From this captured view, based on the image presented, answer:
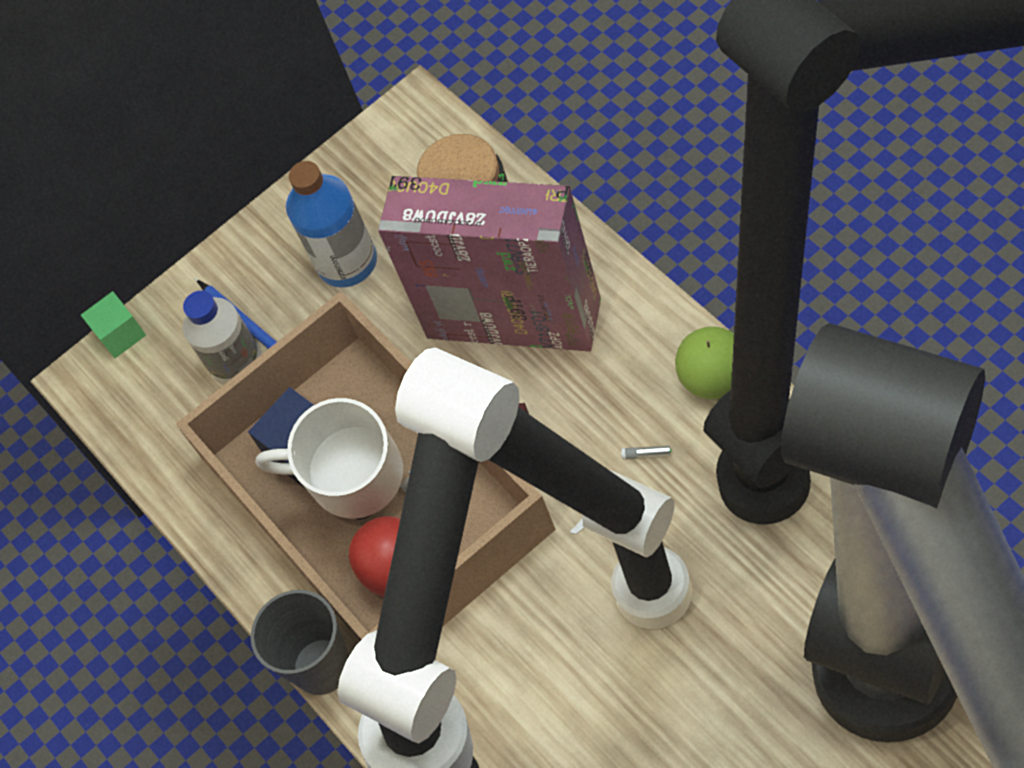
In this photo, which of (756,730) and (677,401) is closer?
(756,730)

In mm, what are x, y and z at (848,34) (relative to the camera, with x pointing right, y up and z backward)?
(212, 220, -1191)

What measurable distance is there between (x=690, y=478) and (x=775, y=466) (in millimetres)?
139

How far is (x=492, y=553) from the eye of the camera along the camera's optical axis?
1671 mm

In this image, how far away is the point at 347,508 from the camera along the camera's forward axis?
1.678 metres

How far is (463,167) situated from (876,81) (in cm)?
115.5

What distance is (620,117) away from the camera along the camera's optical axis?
281.3 centimetres

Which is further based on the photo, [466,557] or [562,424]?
[562,424]

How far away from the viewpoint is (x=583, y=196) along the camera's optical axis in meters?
2.759

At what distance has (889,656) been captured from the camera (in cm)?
146.6

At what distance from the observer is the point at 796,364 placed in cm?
256.8

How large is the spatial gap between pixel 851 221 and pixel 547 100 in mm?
506

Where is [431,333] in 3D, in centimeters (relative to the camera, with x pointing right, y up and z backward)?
(-7.8, 4.9, -183.4)

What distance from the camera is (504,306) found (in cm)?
175.7

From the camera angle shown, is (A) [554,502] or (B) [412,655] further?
(A) [554,502]

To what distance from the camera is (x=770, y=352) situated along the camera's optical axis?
1474 millimetres

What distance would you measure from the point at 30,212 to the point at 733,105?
43.87 inches
